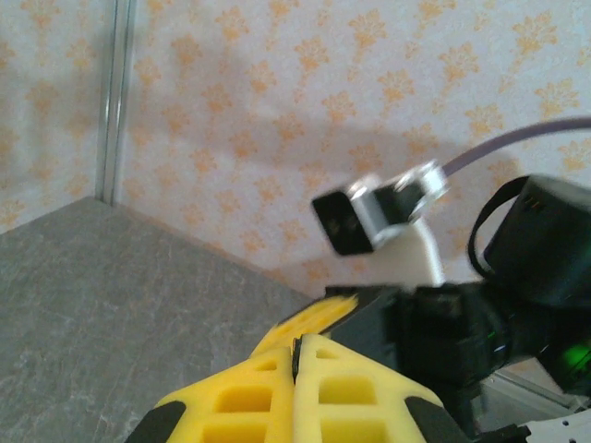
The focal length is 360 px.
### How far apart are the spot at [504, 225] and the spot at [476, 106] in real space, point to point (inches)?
Just about 15.6 inches.

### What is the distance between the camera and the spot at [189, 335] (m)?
0.543 meters from the camera.

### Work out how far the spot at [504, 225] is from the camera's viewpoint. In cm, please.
Somewhere near 21.9 centimeters.

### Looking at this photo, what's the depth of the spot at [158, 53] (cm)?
The depth is 64.6 centimeters.

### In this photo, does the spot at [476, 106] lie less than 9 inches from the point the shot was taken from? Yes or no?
no

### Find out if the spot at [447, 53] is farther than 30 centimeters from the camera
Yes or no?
yes

